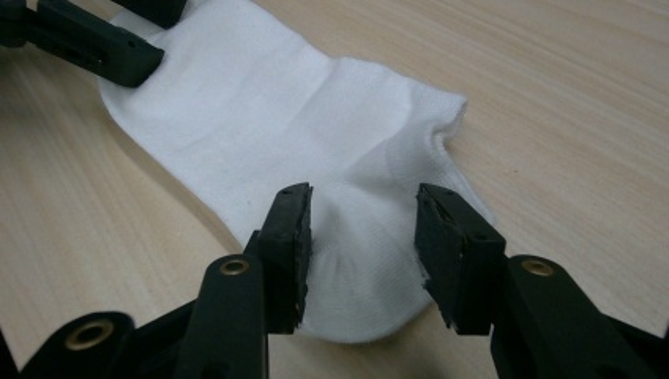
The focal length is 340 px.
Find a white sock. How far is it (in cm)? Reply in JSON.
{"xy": [261, 116], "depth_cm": 13.3}
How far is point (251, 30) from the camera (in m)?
0.156
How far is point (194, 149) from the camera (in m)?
0.128
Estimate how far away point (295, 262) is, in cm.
7.0
